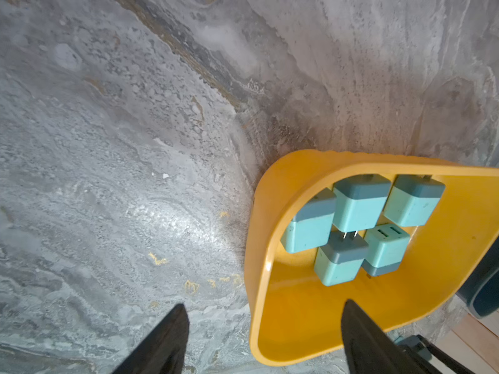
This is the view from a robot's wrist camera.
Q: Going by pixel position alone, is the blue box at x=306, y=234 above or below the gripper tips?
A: The blue box at x=306, y=234 appears above the gripper tips in the photo.
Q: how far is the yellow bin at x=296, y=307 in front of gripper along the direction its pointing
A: 7 cm or so.
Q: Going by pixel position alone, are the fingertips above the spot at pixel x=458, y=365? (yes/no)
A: Yes.
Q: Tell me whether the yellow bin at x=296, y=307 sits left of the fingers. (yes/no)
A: No.
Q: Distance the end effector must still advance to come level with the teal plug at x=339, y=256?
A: 8 cm more.
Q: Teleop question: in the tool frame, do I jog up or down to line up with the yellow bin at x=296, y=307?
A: It's down.
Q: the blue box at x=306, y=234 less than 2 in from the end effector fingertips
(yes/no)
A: No.
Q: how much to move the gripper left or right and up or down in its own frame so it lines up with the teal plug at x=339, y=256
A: Shift 7 cm to the right and 5 cm down.
